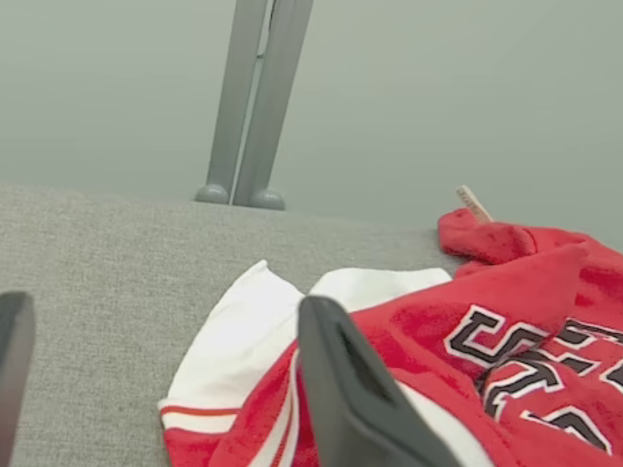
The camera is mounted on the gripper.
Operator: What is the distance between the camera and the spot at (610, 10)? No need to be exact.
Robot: About 79 cm.
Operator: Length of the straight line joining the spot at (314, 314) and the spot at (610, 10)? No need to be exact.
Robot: About 79 cm.
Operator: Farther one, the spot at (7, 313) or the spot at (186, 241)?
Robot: The spot at (186, 241).
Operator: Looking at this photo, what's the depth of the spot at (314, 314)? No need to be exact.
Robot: About 10 cm.
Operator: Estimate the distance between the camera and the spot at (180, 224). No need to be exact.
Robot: About 40 cm.
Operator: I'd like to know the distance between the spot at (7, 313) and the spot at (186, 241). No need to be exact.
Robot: About 30 cm.
